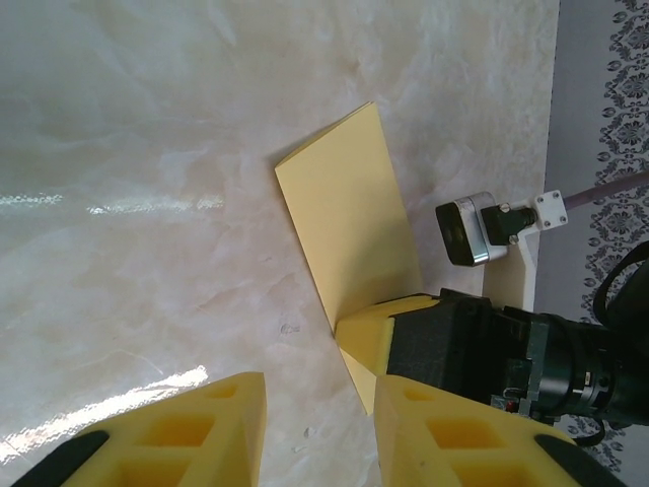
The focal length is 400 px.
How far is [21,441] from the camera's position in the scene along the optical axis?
13.5 cm

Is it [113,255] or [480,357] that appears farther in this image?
[480,357]

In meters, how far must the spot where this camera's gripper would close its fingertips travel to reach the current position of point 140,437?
0.042

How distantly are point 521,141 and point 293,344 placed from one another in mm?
362

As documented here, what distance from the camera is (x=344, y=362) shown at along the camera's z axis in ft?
0.840

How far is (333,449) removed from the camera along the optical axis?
0.259 meters

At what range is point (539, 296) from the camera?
2.016ft

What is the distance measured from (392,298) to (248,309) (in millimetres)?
126

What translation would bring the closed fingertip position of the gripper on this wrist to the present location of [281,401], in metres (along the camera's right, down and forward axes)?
(-0.021, 0.051, 0.127)

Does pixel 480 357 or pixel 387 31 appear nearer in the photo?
pixel 480 357

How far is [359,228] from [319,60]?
0.099 m

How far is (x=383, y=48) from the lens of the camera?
24.8cm

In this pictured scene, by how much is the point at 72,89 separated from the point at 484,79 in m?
0.334

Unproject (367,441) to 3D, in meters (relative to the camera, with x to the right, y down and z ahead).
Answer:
(0.036, 0.141, 0.287)

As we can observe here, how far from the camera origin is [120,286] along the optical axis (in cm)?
15.2

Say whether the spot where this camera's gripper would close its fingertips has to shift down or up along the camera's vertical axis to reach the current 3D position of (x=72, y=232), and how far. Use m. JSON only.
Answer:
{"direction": "up", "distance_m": 0.039}

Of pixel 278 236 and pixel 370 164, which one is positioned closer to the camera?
pixel 278 236

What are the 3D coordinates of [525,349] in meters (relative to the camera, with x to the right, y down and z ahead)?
(0.100, 0.049, 0.191)

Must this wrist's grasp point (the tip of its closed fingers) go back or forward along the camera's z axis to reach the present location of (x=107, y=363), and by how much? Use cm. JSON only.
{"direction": "forward", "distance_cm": 5.9}

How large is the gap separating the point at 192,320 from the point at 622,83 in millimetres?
637

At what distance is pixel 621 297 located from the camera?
20.6 cm

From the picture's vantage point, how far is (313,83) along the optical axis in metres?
0.210

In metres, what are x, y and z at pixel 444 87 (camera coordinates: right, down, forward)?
(0.098, -0.123, 0.306)

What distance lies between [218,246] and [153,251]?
0.097 feet

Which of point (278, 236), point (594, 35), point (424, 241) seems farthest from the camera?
point (594, 35)

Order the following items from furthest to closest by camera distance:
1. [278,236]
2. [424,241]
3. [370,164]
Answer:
[424,241], [370,164], [278,236]

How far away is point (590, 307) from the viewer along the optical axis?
0.582 meters
